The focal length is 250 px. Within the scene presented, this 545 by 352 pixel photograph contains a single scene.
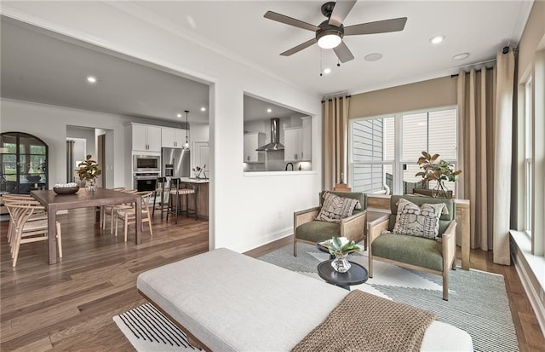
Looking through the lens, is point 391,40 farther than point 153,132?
No

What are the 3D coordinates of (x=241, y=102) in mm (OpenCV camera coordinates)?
(-453, -1067, 3697)

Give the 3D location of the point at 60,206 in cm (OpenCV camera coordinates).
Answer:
(-271, 39, 325)

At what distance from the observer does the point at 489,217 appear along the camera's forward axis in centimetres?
374

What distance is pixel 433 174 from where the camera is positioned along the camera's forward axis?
3586 mm

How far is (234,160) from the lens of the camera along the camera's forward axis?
359 centimetres

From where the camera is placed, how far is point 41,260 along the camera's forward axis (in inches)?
128

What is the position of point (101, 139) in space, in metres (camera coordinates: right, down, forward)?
(-5.70, -1.22, 8.47)

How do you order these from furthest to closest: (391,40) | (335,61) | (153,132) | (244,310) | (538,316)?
(153,132)
(335,61)
(391,40)
(538,316)
(244,310)

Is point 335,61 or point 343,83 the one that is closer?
point 335,61

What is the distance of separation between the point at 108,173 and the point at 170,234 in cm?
461

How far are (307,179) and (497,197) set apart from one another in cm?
291

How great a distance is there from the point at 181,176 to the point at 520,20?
8.31m

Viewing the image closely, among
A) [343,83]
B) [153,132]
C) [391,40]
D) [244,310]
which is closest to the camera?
[244,310]

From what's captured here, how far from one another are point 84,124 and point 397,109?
7539mm

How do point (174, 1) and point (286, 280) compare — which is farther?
point (174, 1)

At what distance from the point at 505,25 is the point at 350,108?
2630mm

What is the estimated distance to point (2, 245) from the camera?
3908 millimetres

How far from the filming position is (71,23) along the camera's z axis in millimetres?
2186

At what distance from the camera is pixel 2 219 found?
559cm

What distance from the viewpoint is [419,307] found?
7.27ft

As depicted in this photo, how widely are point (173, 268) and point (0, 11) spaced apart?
227cm

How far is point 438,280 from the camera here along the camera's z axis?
2.71m
